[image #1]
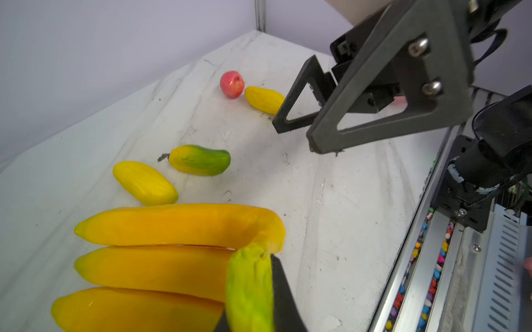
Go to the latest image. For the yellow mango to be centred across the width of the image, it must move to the right.
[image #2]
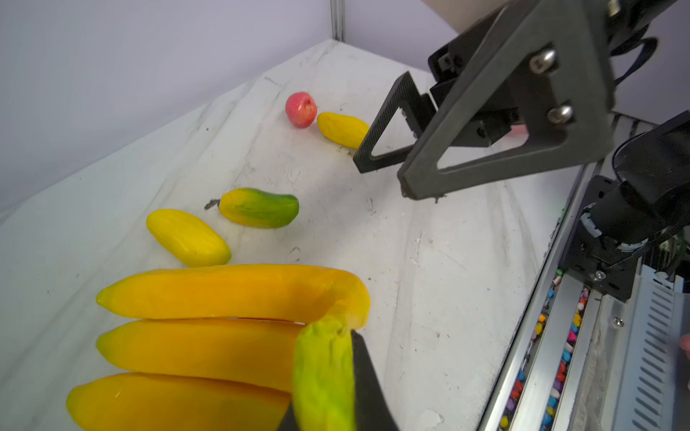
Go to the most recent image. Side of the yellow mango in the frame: left.
